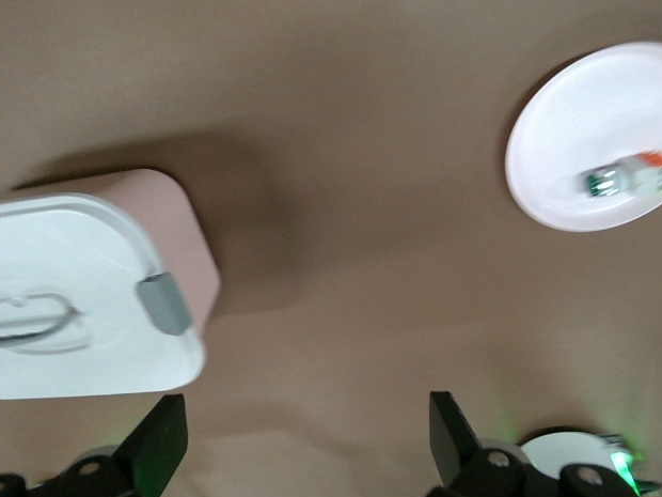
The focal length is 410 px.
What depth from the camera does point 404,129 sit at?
1.423 ft

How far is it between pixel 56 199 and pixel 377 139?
1.008 feet

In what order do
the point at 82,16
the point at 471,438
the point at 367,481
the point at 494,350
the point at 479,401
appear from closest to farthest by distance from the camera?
the point at 471,438
the point at 82,16
the point at 494,350
the point at 479,401
the point at 367,481

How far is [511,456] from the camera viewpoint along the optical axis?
103mm

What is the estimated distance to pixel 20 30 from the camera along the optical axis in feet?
1.401

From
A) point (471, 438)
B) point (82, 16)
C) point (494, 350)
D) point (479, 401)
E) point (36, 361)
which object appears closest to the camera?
point (471, 438)

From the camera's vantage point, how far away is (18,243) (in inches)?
14.64

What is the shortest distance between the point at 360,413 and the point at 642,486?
0.471m

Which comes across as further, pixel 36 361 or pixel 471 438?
pixel 36 361

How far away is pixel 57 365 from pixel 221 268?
0.695 ft

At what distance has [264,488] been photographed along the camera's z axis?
836 millimetres

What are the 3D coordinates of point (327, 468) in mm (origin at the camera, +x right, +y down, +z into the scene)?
(-7, 414, 772)

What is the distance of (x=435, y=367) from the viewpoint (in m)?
0.604

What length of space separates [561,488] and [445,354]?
0.513 metres

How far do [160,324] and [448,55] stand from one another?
0.378m

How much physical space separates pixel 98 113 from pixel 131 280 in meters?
0.214

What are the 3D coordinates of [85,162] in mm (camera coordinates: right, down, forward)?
(-295, -103, 496)

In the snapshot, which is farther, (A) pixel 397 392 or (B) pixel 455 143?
(A) pixel 397 392

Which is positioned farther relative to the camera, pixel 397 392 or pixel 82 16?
pixel 397 392

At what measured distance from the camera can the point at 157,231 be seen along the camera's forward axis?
15.63 inches

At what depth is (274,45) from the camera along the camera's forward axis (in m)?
0.406

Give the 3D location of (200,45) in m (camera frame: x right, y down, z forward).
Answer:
(-0.131, -0.204, 0.414)

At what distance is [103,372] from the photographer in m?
0.454
